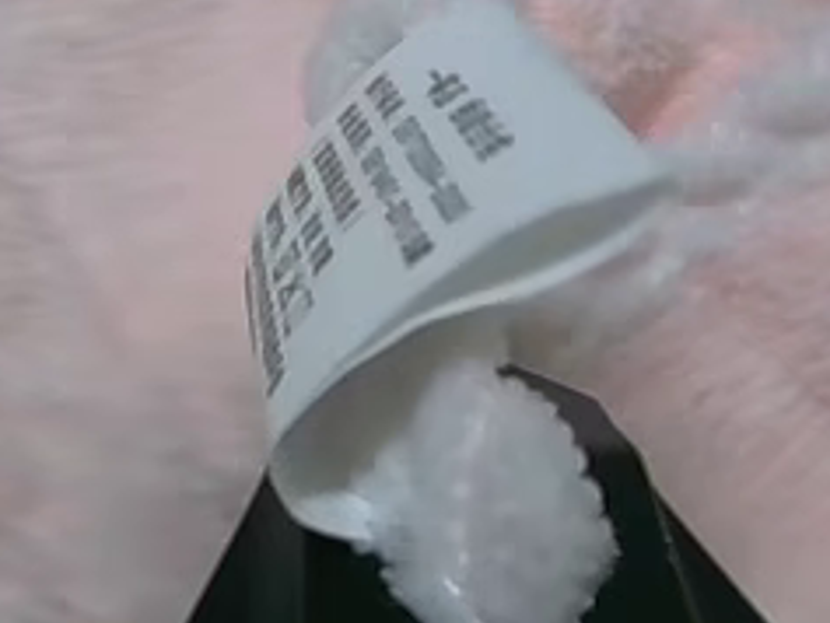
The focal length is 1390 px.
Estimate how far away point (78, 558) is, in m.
0.100
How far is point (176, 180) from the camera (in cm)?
11.3
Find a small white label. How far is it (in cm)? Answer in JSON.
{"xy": [467, 183], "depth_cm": 7.3}
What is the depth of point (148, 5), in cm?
11.9
